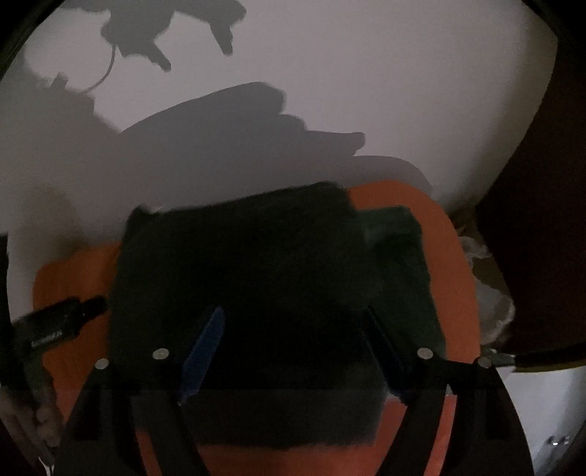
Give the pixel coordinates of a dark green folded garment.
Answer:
(399, 264)

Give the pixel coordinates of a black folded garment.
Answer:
(238, 278)

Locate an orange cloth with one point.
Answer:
(451, 278)

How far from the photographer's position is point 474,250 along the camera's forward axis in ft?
1.794
